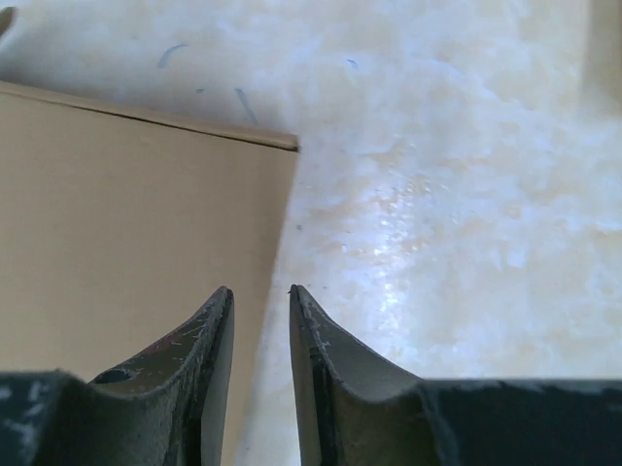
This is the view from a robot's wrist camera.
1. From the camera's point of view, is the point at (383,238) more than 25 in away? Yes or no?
No.
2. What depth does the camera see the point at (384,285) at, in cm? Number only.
26.7
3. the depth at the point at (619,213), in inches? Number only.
10.5
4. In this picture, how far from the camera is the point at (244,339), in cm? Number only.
21.8
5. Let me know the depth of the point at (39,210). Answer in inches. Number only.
7.7
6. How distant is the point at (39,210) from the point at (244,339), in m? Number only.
0.122
